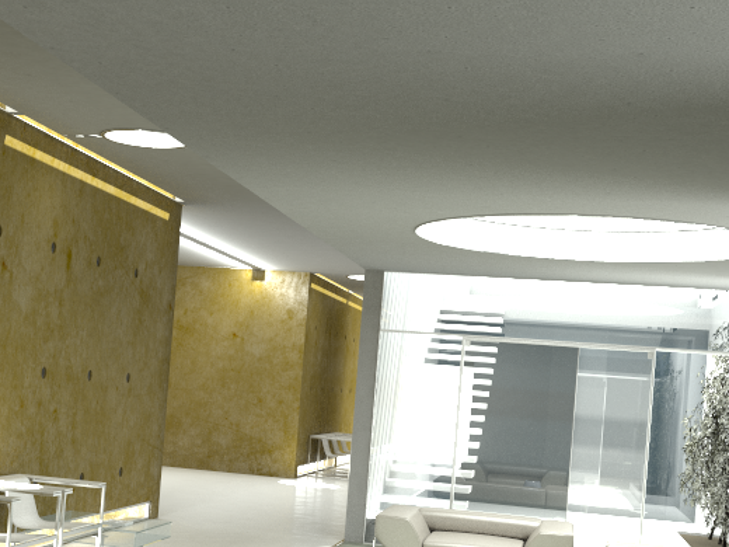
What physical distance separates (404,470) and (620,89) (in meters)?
7.88

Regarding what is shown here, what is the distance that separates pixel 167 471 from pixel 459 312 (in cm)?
809

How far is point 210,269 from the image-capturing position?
791 inches

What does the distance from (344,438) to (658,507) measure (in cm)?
560

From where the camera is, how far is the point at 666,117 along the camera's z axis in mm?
5180

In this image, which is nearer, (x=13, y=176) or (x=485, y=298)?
(x=13, y=176)

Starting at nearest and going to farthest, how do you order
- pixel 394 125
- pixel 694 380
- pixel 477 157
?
pixel 394 125 → pixel 477 157 → pixel 694 380

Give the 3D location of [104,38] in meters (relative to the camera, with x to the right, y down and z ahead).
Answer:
(-0.93, -0.84, 4.46)

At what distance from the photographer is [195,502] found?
575 inches

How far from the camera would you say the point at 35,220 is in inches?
370

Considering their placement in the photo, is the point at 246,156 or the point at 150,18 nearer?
the point at 150,18

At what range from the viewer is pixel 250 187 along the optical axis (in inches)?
302

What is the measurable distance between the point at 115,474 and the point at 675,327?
541 cm

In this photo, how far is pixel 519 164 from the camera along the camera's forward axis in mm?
6389

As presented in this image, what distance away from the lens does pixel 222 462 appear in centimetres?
1975

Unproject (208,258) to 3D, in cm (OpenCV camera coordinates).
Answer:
(-237, -23, 1882)

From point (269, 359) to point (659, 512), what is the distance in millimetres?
6330

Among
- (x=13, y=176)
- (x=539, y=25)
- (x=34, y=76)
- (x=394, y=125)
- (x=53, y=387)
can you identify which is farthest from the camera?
(x=53, y=387)

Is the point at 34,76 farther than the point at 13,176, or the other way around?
the point at 13,176

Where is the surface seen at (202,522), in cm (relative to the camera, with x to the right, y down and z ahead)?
(-168, 258, 1269)

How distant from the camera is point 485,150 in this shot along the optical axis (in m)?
6.08

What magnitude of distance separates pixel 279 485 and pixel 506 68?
14.1m

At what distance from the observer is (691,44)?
4153mm
